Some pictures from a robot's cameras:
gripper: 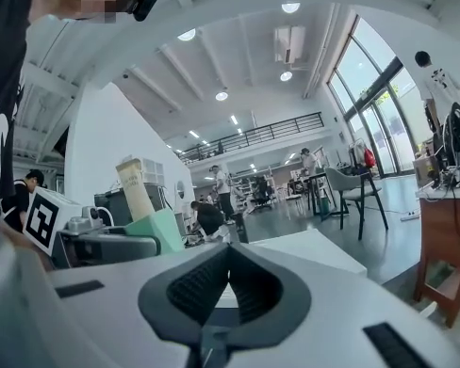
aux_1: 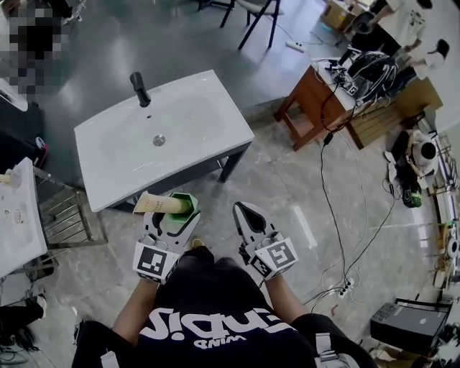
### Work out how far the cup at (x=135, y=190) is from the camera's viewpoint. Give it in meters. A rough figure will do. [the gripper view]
About 0.2 meters

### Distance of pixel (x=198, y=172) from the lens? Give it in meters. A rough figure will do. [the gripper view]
About 6.7 meters

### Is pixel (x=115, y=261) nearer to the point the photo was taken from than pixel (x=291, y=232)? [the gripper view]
Yes

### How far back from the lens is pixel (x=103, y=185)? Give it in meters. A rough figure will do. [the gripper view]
About 1.8 meters

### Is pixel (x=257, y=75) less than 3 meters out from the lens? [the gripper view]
No

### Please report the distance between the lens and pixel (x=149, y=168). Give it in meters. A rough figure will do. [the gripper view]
About 2.8 meters

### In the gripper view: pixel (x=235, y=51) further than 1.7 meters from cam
Yes

